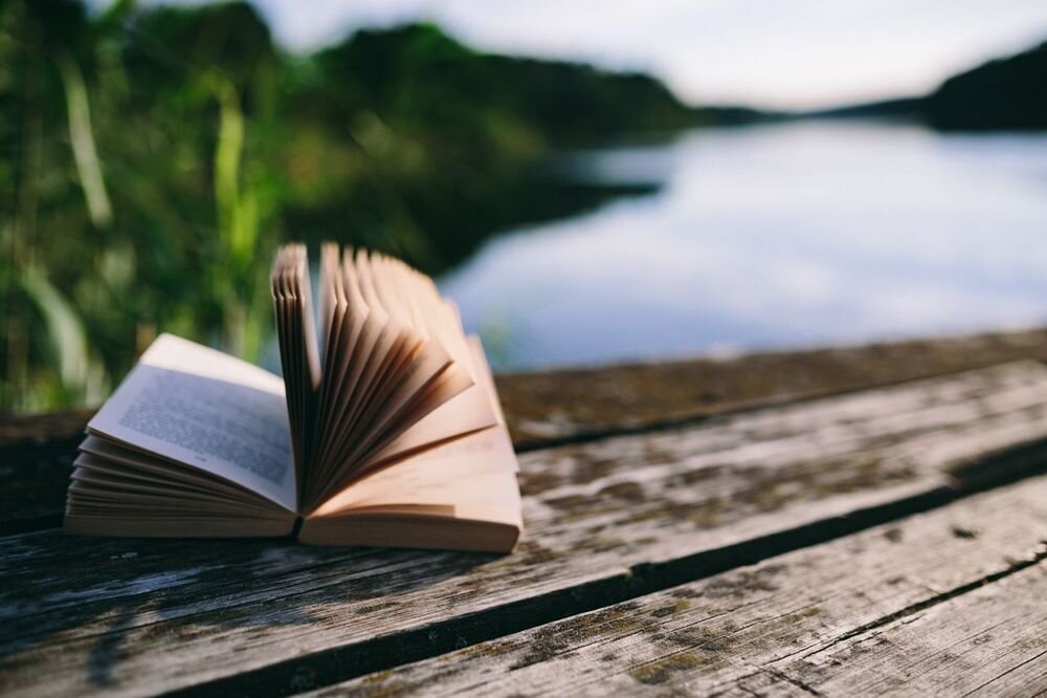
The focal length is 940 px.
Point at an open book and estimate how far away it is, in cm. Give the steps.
Position in the image: (313, 427)
Edges: (78, 458), (495, 401)
Size in pixels = √((495 − 78)² + (458 − 401)²) = 421 px
Actual size ≈ 19.9 cm
Depth = focal length × actual size ÷ size in pixels = 940 × 19.9 ÷ 421 = 44.4 cm
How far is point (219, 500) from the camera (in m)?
0.43
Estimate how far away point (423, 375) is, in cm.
42.3
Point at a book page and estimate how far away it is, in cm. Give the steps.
Position in the image: (206, 416)
Edges: (125, 378), (292, 456)
Size in pixels = √((292 − 125)² + (456 − 378)²) = 184 px
Actual size ≈ 9.5 cm
Depth = focal length × actual size ÷ size in pixels = 940 × 9.5 ÷ 184 = 48.5 cm
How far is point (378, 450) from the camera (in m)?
0.43
